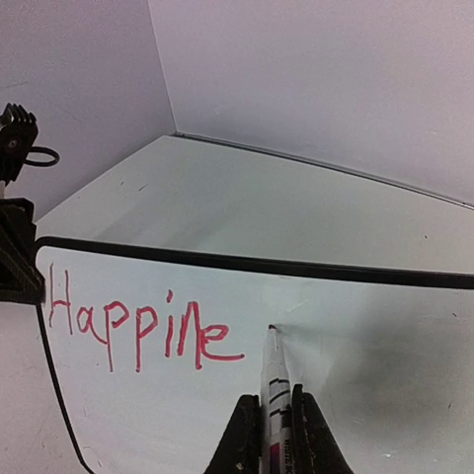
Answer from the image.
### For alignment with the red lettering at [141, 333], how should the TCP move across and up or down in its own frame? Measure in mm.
left 72 millimeters; down 32 millimeters

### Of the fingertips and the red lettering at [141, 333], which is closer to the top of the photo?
the red lettering at [141, 333]

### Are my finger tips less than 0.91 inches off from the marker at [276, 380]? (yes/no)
yes

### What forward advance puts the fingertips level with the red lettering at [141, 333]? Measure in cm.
6.6 centimeters

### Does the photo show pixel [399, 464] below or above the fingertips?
below

